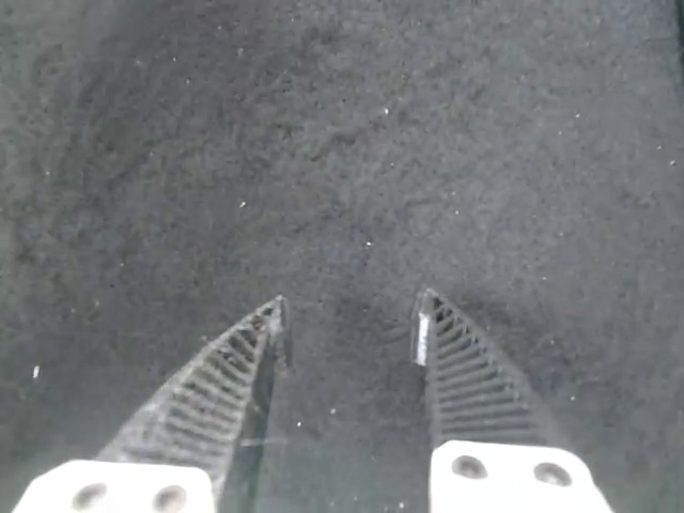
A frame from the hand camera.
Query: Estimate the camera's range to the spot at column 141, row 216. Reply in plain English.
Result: The estimated depth of the spot at column 141, row 216 from the camera is 14.7 centimeters.
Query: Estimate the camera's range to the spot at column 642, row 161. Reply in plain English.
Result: The estimated depth of the spot at column 642, row 161 from the camera is 14.4 centimeters.
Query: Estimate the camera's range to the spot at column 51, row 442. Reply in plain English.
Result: The estimated depth of the spot at column 51, row 442 from the camera is 14.4 centimeters.
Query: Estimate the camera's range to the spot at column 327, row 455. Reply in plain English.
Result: The estimated depth of the spot at column 327, row 455 from the camera is 14.2 centimeters.
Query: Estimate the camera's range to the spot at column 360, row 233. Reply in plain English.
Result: The estimated depth of the spot at column 360, row 233 from the camera is 14.5 centimeters.
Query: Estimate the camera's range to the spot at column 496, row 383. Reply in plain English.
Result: The estimated depth of the spot at column 496, row 383 from the camera is 9.7 centimeters.
